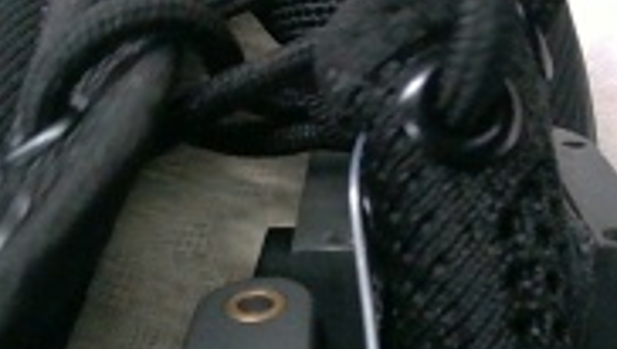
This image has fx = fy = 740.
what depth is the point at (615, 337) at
0.076 metres or so.
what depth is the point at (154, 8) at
0.084 metres or so.
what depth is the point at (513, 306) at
0.070 metres or so.
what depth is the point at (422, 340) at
0.072 metres or so.
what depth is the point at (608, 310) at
0.075 metres or so.
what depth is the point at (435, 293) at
0.071 metres or so.
